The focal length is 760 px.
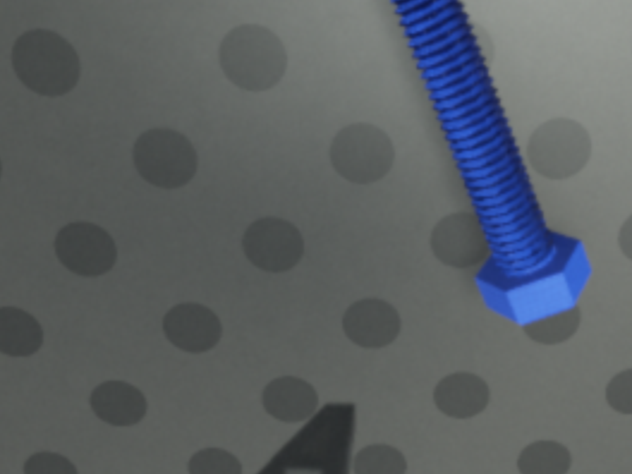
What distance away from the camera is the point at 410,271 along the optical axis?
26.3 cm

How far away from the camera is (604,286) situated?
25.7 centimetres

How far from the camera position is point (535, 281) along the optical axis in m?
0.225

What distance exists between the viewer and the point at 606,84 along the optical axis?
0.745 ft

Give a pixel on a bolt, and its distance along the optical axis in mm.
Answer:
(484, 149), 216 mm

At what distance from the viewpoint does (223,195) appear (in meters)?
0.259

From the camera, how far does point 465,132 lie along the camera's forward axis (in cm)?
21.6
